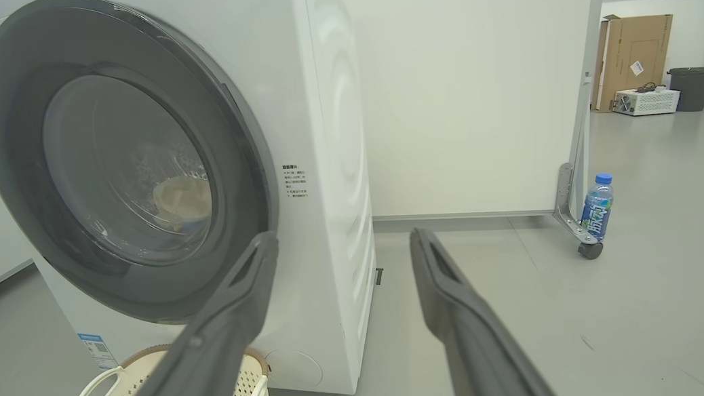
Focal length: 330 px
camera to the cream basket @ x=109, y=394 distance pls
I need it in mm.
536 mm
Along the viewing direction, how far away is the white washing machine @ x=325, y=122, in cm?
44.7 cm
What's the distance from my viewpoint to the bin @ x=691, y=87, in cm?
233.9 cm
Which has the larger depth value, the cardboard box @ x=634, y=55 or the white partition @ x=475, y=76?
The cardboard box
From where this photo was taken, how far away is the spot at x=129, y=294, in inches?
21.2 in
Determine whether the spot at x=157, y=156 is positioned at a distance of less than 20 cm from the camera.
No
